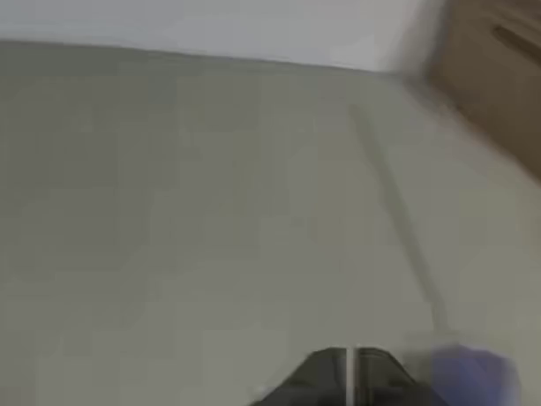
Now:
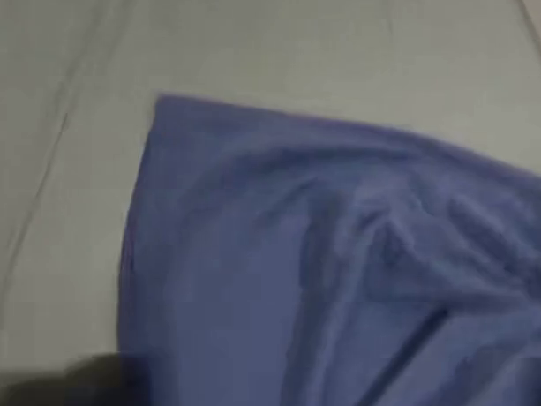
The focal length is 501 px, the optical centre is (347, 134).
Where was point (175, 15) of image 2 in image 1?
[36, 254]
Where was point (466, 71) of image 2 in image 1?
[322, 276]
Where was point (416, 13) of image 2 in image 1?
[273, 220]
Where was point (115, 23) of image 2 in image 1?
out of view
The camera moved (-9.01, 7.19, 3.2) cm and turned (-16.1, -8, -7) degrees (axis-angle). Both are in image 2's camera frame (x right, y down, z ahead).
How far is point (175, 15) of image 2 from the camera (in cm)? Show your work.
Match in image 1: (36, 254)
Lens distortion: too large to triangulate
Depth by eye ≈ 46.5 cm
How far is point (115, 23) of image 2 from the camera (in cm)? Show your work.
Match in image 1: out of view, so can't triangulate
Depth by eye ≈ 43.3 cm
